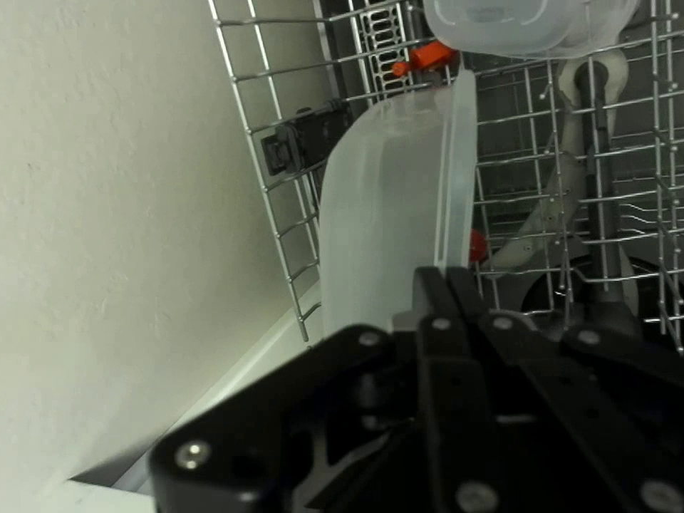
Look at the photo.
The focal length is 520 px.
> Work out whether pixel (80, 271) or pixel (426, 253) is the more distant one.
pixel (80, 271)
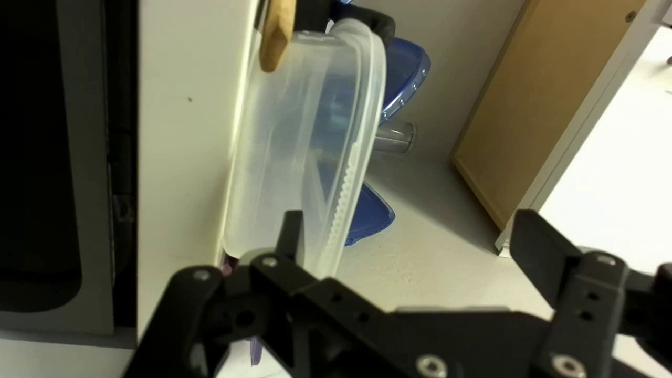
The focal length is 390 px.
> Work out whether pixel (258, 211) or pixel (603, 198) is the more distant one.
pixel (603, 198)
